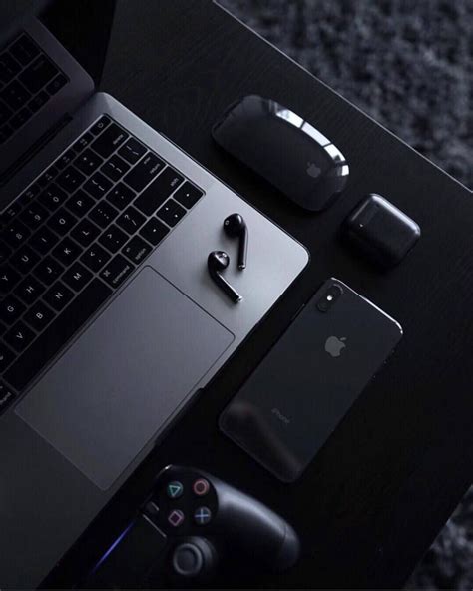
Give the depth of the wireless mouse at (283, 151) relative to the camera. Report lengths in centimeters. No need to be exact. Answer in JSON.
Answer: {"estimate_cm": 86}
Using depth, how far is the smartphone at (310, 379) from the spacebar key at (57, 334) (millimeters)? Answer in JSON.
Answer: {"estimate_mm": 182}
